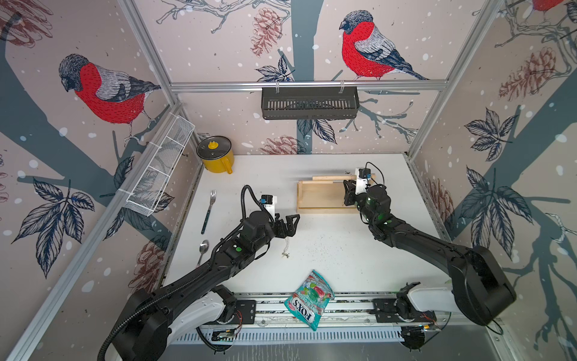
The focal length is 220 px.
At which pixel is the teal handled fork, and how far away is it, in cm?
(213, 194), 105.5 cm
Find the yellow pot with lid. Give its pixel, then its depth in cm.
(216, 153), 108.1 cm
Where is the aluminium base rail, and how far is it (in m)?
(271, 309), 0.766 m
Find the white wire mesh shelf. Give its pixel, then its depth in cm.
(145, 195), 80.1 cm
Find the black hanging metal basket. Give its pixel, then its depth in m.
(291, 103), 1.077 m
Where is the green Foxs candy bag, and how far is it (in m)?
(308, 303), 0.727 m
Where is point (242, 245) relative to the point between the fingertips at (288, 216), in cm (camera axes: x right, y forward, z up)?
-12.8, -17.7, -4.7
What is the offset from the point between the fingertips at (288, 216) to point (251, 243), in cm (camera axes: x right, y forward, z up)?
-9.9, -20.1, -3.6
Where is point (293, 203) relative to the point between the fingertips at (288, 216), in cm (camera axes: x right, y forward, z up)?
1.5, 22.6, 2.0
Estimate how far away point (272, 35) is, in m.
0.827
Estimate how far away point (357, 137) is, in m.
1.193
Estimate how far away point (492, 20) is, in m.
0.747
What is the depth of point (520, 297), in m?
0.654
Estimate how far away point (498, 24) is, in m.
0.733
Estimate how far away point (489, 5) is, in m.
0.724
